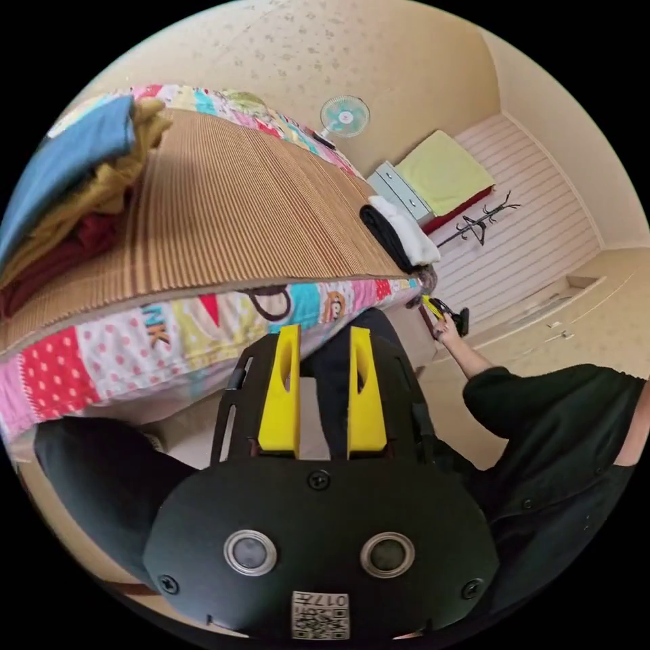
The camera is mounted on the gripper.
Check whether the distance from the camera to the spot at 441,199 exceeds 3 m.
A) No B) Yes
A) No
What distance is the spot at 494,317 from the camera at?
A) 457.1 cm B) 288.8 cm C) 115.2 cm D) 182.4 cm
D) 182.4 cm
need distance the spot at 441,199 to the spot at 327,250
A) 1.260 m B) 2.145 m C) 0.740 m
B) 2.145 m
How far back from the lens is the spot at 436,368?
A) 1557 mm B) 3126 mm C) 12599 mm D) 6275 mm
A) 1557 mm
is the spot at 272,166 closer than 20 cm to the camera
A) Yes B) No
B) No
